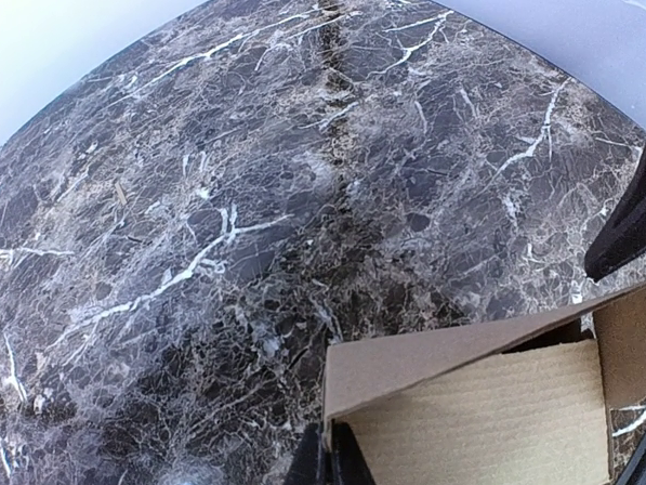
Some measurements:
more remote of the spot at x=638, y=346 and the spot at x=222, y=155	The spot at x=222, y=155
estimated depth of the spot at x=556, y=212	257 millimetres
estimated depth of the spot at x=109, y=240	277 millimetres
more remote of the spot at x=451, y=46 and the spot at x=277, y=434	The spot at x=451, y=46
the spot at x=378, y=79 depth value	338 millimetres
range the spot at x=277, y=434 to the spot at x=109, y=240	205 millimetres
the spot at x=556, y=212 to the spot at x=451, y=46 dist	227 millimetres
